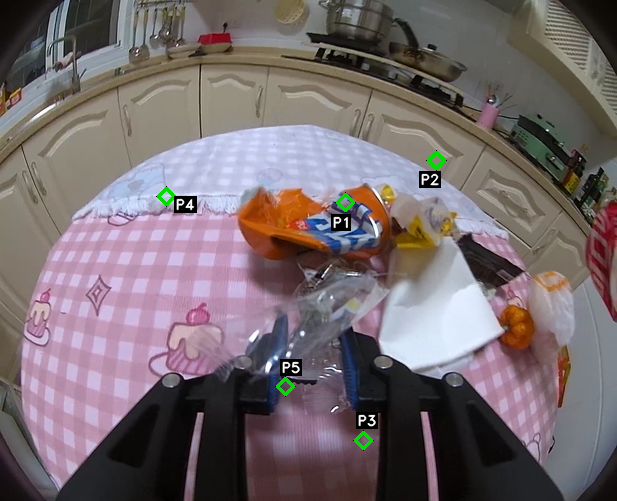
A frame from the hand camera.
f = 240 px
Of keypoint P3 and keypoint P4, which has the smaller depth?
Closer: keypoint P3
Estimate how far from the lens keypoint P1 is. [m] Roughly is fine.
Looks like 0.14 m.
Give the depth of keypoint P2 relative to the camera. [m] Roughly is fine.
Roughly 0.66 m from the viewpoint.
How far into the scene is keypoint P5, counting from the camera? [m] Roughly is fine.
Estimated at 0.12 m.
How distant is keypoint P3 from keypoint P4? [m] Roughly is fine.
Estimated: 0.25 m.
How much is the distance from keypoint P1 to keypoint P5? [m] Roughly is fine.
Straight line: 0.11 m.
